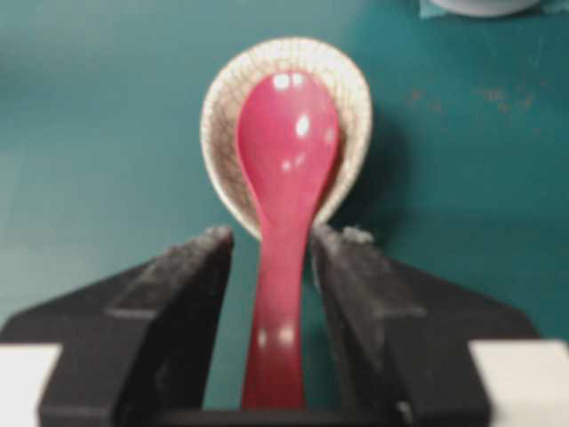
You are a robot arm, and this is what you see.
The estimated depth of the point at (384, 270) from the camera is 115 millimeters.
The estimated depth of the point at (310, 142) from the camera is 212 millimeters.
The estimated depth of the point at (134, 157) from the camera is 247 millimeters.
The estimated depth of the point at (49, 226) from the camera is 235 millimeters.
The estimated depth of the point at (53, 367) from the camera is 76 millimeters.
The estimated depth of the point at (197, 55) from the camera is 272 millimeters.
